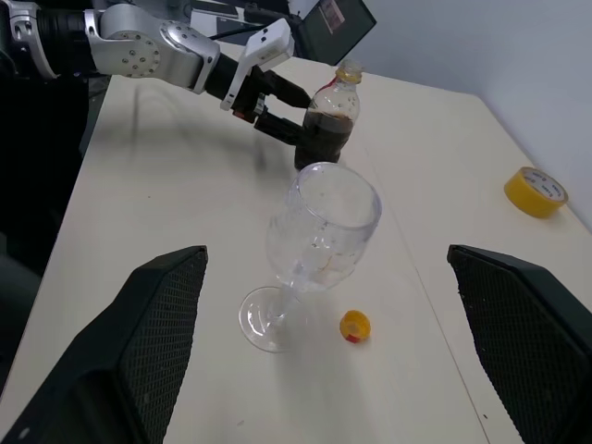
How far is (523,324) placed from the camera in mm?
71

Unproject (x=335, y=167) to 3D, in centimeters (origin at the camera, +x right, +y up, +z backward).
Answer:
(3.1, 3.8, -25.8)

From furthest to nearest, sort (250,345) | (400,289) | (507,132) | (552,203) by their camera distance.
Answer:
(507,132), (552,203), (400,289), (250,345)

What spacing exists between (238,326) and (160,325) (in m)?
0.279

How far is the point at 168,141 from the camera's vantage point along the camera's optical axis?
0.464 m

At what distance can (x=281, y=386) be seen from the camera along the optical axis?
31.4cm

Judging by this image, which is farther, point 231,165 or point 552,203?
point 552,203

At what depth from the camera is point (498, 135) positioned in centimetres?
78.6

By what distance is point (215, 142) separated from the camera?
48.8 centimetres

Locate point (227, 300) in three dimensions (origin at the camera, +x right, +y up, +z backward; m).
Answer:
(-0.061, -0.076, -0.352)

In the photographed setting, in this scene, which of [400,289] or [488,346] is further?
[400,289]

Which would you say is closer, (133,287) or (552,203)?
(133,287)

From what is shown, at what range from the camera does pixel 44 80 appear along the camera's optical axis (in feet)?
1.237

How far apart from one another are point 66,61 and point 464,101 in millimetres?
812

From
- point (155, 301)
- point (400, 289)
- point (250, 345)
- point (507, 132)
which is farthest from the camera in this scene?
point (507, 132)

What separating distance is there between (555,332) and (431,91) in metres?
0.879

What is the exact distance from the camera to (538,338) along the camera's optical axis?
6.7 cm

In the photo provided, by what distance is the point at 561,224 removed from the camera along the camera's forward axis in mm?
626

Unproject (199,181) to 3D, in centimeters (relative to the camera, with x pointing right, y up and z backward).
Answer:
(-10.9, 4.7, -43.6)

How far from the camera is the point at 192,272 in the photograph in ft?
0.301

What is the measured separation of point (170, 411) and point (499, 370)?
0.071 meters

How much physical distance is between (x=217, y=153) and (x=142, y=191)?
114mm

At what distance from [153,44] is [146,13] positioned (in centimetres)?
3.6
